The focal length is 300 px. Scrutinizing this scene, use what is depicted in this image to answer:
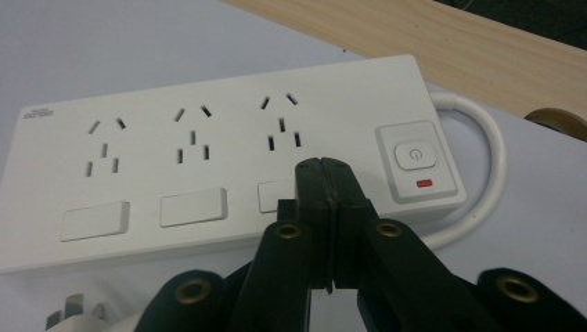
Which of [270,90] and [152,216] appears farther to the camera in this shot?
[270,90]

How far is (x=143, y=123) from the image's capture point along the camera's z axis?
0.498 feet

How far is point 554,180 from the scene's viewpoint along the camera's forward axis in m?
0.155

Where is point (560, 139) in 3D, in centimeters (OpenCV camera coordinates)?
(14.7, -1.5, 16.5)

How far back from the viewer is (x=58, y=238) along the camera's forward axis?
0.429ft

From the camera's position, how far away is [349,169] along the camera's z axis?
93 mm

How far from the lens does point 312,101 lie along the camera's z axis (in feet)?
0.501

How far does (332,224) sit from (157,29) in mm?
205

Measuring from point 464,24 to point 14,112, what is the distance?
1.054ft

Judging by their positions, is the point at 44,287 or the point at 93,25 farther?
the point at 93,25

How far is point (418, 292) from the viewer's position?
53 mm

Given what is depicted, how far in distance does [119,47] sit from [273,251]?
20.9 cm

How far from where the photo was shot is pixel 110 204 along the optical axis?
0.134 meters

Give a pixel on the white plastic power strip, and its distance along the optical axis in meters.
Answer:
(209, 147), 0.145 meters

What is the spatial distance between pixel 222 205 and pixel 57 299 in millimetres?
96

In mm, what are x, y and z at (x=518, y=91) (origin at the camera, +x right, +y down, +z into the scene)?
(156, -51, 206)

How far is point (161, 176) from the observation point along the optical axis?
0.140 m

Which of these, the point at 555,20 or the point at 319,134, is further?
the point at 555,20
